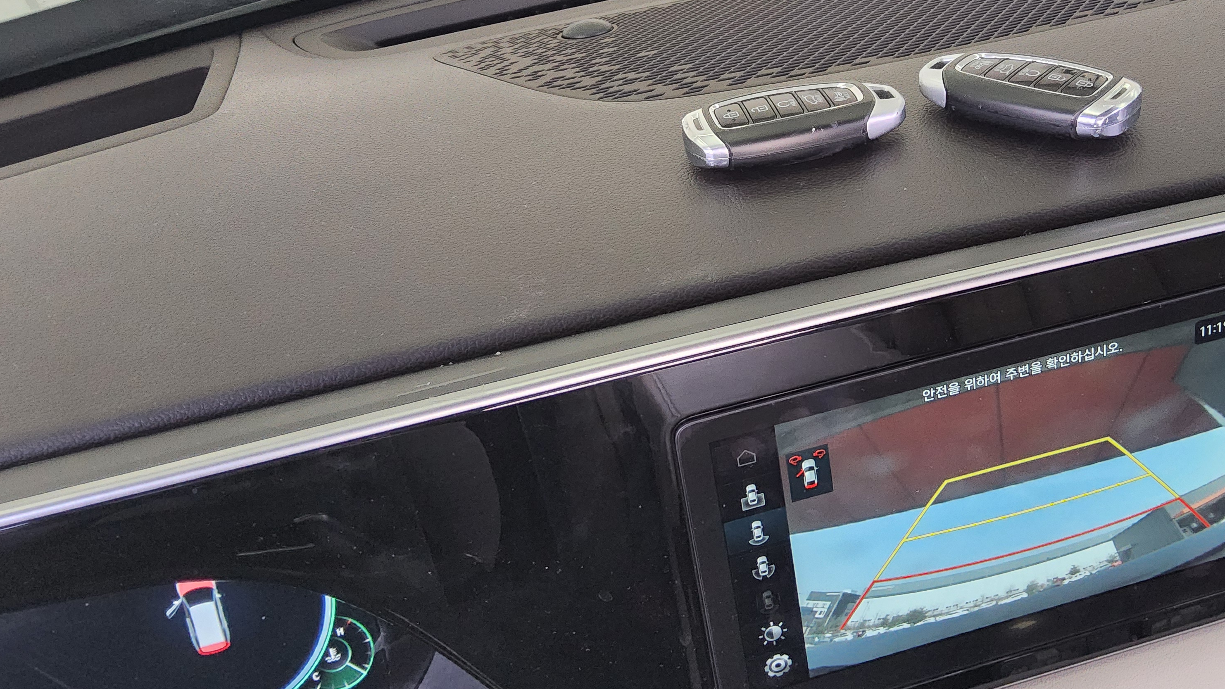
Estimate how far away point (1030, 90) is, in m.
0.424
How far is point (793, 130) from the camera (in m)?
0.423
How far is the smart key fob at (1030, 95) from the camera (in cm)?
43.2
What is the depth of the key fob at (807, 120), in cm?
43.1
